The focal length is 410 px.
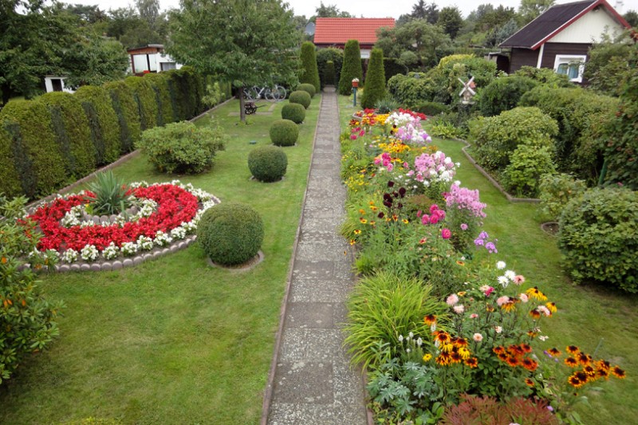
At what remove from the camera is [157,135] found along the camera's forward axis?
34.9 ft

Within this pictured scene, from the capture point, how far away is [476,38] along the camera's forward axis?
137 ft

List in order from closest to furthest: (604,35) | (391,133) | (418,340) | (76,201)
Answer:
1. (418,340)
2. (76,201)
3. (391,133)
4. (604,35)

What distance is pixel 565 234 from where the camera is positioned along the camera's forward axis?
6.11 metres

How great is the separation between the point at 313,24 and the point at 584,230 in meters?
63.9

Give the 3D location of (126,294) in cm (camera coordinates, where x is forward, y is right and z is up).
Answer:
(587, -276, -118)

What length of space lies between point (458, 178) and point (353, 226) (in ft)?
16.6

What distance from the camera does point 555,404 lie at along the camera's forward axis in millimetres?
3391

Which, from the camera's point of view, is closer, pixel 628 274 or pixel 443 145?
pixel 628 274

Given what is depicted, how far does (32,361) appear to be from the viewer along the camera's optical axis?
4.61 metres

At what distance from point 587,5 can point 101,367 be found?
29476 mm

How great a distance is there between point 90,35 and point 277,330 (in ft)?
65.1

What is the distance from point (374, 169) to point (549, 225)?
3857mm

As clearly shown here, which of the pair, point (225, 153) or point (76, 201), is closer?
point (76, 201)

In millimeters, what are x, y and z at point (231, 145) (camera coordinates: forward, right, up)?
(14664, -3132, 2403)

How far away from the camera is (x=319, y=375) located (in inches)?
175

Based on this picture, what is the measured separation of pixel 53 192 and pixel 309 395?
8499 millimetres

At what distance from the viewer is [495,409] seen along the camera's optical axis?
10.2ft

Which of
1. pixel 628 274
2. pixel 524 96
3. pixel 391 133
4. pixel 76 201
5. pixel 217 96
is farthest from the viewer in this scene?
pixel 217 96

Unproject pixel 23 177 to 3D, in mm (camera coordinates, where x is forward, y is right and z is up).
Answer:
(8773, -6341, 753)

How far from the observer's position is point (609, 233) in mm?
5559

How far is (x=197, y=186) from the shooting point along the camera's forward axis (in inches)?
411

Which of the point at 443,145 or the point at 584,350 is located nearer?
the point at 584,350
